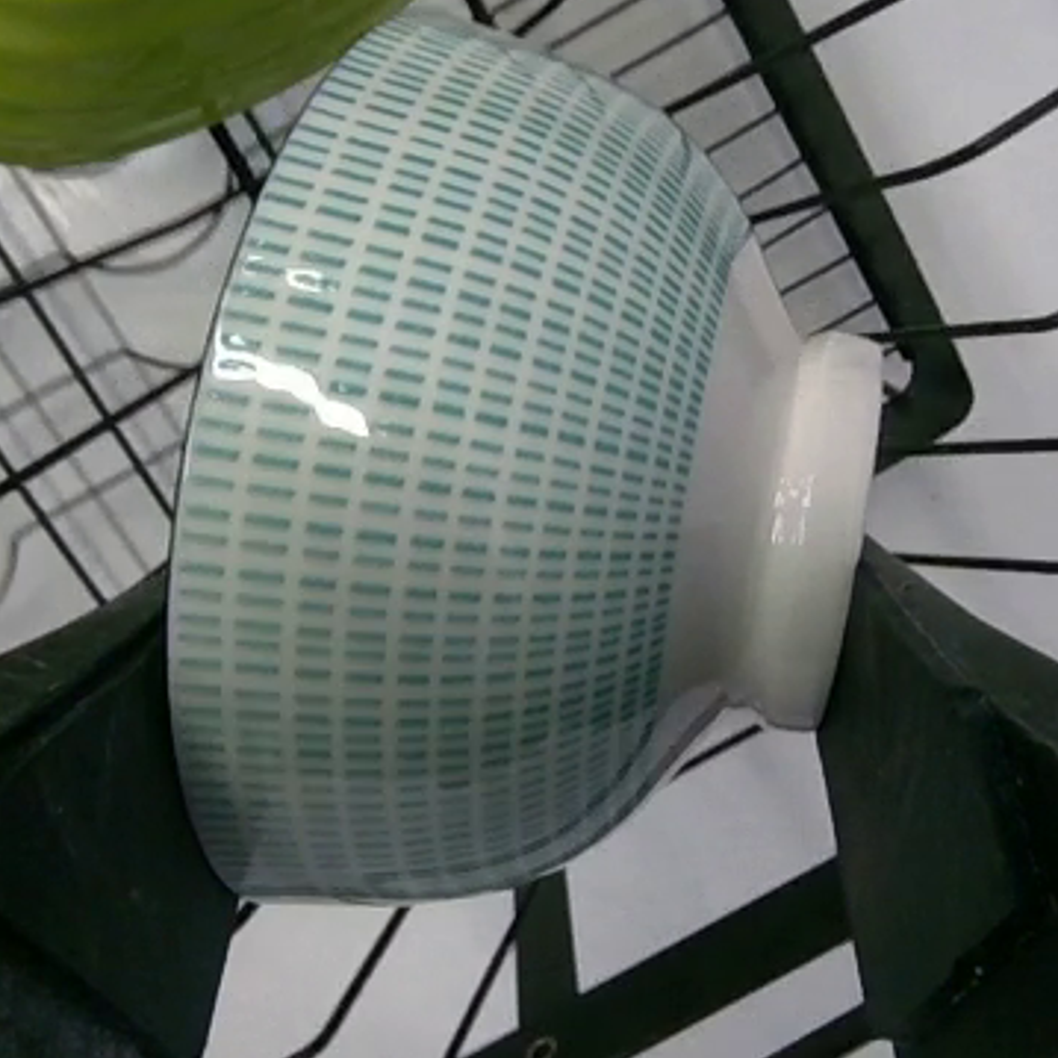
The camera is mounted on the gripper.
Does the bowl near x=520, y=499 measure less than 1 in from side to side? Answer: No.
depth of the bowl near x=520, y=499
Report lengths in inches. Leave out the unit. Answer: 4.0
